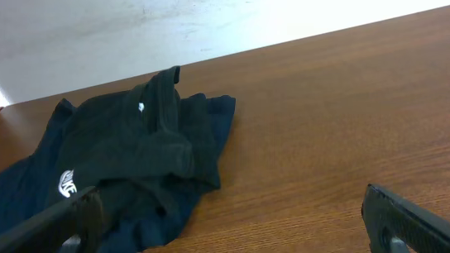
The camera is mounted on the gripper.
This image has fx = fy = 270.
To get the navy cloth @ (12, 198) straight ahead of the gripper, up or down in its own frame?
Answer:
Down.
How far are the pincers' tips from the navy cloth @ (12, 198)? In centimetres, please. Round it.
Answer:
About 35 cm.
